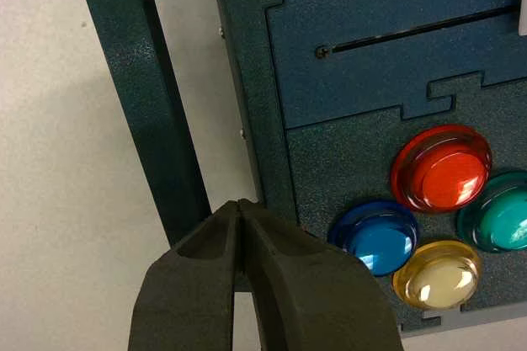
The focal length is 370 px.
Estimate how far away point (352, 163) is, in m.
0.12
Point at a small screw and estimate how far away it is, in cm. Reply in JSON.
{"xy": [322, 50], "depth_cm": 10.2}
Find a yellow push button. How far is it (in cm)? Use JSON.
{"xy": [439, 277], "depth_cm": 13.2}
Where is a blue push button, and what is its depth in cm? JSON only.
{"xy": [375, 236], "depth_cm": 12.2}
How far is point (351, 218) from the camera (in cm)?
12.3
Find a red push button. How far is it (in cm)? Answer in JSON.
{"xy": [441, 168], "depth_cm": 11.0}
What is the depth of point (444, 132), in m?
0.11
